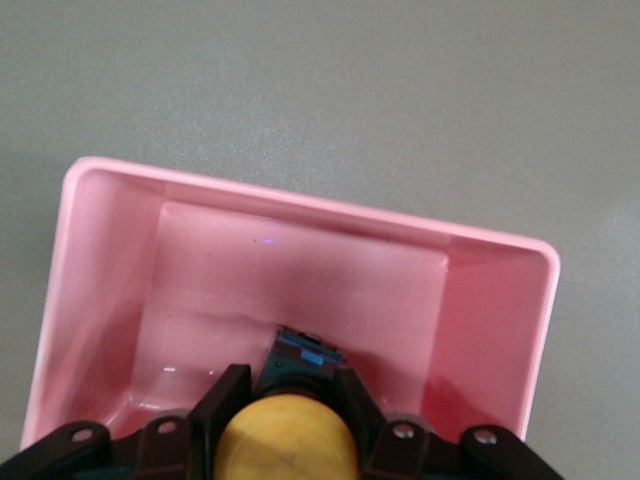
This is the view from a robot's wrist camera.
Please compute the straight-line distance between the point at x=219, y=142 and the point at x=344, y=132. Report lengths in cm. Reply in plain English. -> ~5.4 cm
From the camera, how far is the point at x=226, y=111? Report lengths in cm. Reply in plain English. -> Maybe 19.6 cm.
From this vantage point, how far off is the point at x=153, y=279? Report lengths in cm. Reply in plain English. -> Around 19.6 cm.
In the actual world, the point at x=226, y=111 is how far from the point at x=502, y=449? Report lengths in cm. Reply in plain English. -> About 15.8 cm apart.
